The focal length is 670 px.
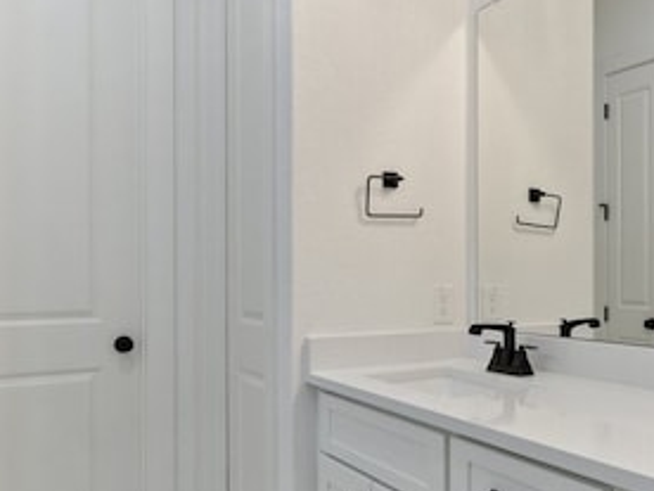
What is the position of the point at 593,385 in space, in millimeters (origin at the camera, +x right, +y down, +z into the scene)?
(641, 337, 1507)

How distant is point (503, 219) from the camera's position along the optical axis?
1971 millimetres

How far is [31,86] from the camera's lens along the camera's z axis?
2.60m

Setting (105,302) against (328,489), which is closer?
(328,489)

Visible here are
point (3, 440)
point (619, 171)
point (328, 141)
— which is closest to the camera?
point (619, 171)

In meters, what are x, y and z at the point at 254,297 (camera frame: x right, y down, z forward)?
(-0.22, 0.18, 2.39)

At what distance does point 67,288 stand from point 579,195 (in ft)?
5.83

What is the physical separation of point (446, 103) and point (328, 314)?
75 cm

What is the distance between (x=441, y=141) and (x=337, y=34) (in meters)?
0.42

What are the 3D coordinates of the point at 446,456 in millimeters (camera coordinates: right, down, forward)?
(228, 399, 1230)

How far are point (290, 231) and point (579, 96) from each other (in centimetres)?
86

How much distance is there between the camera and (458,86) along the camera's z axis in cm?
210

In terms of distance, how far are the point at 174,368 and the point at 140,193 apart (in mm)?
638

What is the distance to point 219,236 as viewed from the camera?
267 cm

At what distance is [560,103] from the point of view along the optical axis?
6.00 ft

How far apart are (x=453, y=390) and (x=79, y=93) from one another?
67.1 inches

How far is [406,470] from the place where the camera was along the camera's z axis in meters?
1.36

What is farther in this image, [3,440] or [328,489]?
[3,440]

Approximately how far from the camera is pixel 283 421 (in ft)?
6.18

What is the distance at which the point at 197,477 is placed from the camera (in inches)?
104

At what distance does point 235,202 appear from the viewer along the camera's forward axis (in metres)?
2.61

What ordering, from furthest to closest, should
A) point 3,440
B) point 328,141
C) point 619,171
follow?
point 3,440, point 328,141, point 619,171
